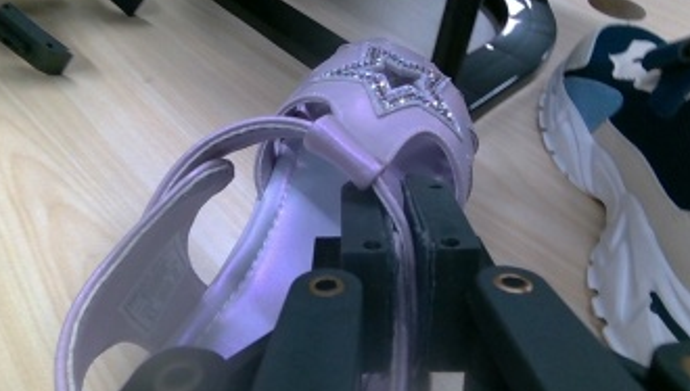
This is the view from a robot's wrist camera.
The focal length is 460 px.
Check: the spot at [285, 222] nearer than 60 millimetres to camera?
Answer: no
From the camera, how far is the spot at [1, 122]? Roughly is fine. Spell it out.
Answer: two hundred forty-two millimetres
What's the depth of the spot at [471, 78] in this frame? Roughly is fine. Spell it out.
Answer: two hundred eighty-two millimetres
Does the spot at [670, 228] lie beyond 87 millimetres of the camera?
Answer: yes
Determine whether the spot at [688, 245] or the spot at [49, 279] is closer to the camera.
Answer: the spot at [688, 245]
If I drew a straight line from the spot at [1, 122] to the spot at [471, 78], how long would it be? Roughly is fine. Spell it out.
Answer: two hundred sixty-eight millimetres
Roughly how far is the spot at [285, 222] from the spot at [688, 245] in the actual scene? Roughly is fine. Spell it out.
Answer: one hundred thirty-nine millimetres
